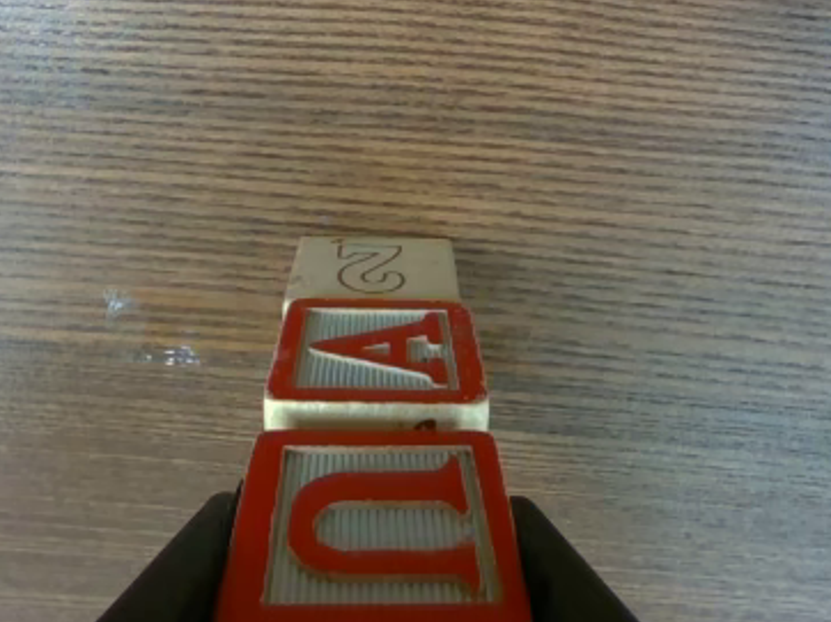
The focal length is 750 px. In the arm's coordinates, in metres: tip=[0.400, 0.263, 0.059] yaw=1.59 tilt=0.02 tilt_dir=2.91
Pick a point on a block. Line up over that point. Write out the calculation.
Block: at (375, 366)
Going straight down, the gripper lands at: (376, 297)
Error right in the image ≈ 0.000 m
Error up in the image ≈ 0.014 m (measured parallel to the ground, though from here the point appears below the landing spot)
Image right, in the arm's axes = (cos(yaw), sin(yaw)) = (cos(1.59), sin(1.59)) = (-0.019, 1.000)
Image up, in the arm's axes = (-sin(yaw), cos(yaw)) = (-1.000, -0.019)
Move = error right × image right + error up × image up = 0.000 × (-0.019, 1.000) + 0.014 × (-1.000, -0.019) = (-0.014, 0.000) m
Goal = tip + move = (0.400, 0.263) + (-0.014, 0.000) = (0.386, 0.263) m
Length of the move = √((-0.014)² + 0.000²) = 0.014 m
Lined up to begin with (within 0.02 m)? 0.014 < 0.02, so yes
